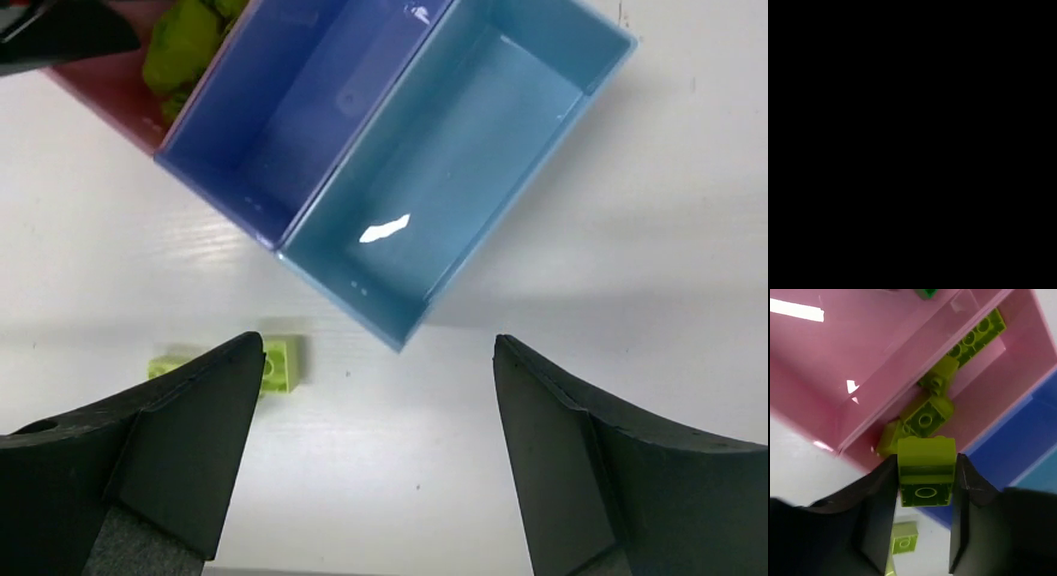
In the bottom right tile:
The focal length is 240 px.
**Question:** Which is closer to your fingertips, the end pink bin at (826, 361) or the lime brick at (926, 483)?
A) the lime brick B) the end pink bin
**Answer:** A

